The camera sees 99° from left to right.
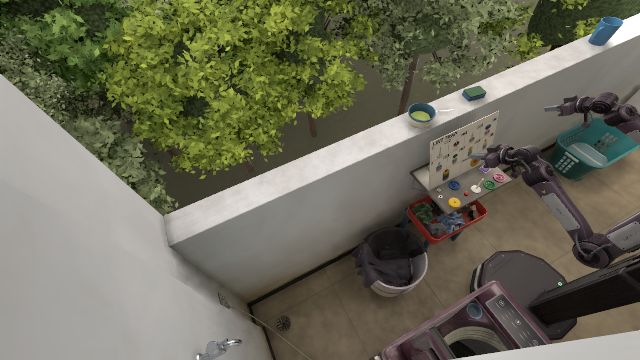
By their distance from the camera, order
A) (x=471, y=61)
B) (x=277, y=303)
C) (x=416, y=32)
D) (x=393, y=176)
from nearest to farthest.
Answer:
1. (x=393, y=176)
2. (x=277, y=303)
3. (x=416, y=32)
4. (x=471, y=61)

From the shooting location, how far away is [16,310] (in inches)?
14.69

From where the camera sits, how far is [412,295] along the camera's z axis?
1.919 m

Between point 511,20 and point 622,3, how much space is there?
2.643 m

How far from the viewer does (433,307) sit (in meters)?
1.865

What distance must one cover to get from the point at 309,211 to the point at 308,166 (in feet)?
0.824

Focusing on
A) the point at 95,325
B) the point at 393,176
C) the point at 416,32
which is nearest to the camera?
the point at 95,325

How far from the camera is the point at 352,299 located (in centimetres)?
193.2

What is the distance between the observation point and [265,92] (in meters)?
7.487

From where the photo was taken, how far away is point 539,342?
96.9 centimetres

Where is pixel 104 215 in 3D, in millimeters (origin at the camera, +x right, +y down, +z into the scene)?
(-585, 96, 748)

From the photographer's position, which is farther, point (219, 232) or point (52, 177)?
point (219, 232)

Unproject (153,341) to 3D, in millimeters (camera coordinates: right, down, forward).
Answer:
(-383, 371, 634)

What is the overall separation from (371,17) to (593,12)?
6.383 meters

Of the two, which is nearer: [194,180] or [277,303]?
[277,303]

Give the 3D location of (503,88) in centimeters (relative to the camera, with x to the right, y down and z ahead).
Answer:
(96.3, -48.0, 144.6)

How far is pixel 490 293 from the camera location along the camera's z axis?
1072 mm

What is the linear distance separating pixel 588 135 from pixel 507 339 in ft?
8.140

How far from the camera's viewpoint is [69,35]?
242.11 inches

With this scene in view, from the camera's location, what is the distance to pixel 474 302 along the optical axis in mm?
1089

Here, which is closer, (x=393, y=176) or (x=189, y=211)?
(x=189, y=211)

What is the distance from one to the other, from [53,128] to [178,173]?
1319.6 centimetres

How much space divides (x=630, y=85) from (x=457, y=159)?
85.54 inches
